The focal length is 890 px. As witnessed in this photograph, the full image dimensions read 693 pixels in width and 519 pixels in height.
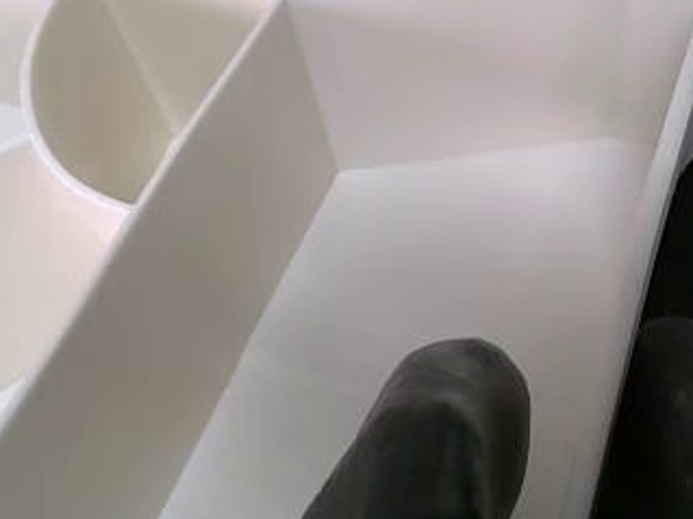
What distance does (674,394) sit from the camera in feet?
0.244

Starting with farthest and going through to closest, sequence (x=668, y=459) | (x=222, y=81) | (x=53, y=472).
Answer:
1. (x=222, y=81)
2. (x=53, y=472)
3. (x=668, y=459)

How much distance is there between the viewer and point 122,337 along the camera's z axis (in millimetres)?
117

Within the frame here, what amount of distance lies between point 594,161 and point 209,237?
0.225ft

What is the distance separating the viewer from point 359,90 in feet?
0.479

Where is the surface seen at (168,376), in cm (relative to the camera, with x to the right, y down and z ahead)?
(-2.5, 1.7, 12.9)

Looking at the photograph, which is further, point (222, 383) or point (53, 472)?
point (222, 383)

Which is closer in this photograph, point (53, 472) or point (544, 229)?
point (53, 472)

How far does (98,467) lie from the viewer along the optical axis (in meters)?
0.116

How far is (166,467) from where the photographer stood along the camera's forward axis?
5.23 inches

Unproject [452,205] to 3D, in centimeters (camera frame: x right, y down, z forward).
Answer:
(1.9, -1.0, 15.8)

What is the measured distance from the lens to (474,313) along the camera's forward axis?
144 mm

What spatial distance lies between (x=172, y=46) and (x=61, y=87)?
0.018m

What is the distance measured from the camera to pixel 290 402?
0.141 meters

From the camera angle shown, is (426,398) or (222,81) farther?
(222,81)

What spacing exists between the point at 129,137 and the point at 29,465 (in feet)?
0.199

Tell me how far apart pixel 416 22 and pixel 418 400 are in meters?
0.073

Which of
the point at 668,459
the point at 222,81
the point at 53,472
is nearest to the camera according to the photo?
the point at 668,459

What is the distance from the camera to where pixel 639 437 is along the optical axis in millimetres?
80

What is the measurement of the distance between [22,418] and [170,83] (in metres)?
0.067

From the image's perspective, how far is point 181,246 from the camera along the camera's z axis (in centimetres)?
12.8

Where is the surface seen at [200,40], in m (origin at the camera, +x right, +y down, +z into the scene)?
(-0.022, -0.033, 0.141)
